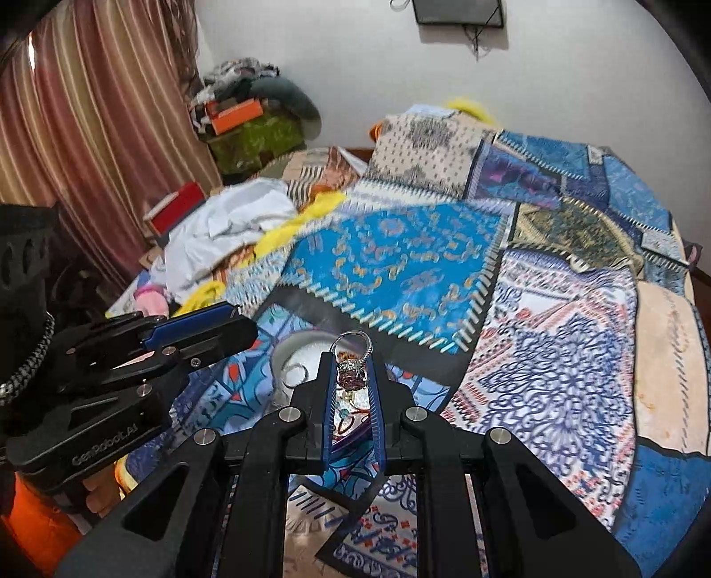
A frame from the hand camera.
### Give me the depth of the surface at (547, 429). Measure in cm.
Approximately 11.7 cm.

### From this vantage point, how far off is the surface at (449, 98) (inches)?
The camera is 40.3 in from the surface at (449, 98).

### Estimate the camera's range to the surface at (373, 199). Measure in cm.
I'd estimate 51.7 cm.

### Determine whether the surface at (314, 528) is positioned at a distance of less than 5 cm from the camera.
nope

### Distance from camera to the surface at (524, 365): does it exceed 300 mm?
nope

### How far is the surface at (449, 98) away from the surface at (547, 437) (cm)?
Best guess: 143.3 cm.

